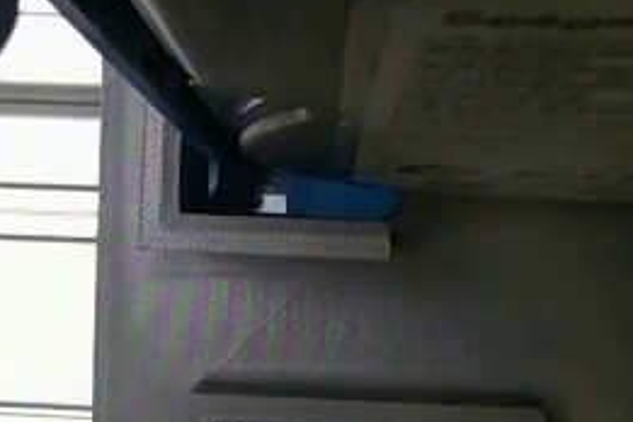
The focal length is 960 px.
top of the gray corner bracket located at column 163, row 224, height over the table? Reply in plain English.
Measured up from the table, the highest point of the gray corner bracket located at column 163, row 224 is at 45 mm.
